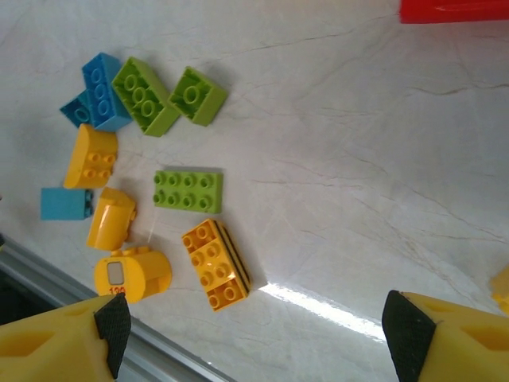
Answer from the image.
<question>how far ahead along the gripper direction is the lime-green brick at [138, 87]</question>
<answer>The forward distance from the fingertips along the gripper's axis to the lime-green brick at [138, 87] is 20.3 cm.</answer>
<question>How far is the blue brick at [110, 115] from where the fingertips are?</question>
<answer>The separation between the fingertips and the blue brick at [110, 115] measures 25.0 cm.</answer>
<question>which way to nudge the arm for the lime-green brick at [138, 87], left or right</question>
<answer>To reach the lime-green brick at [138, 87], the hand has to go left.</answer>
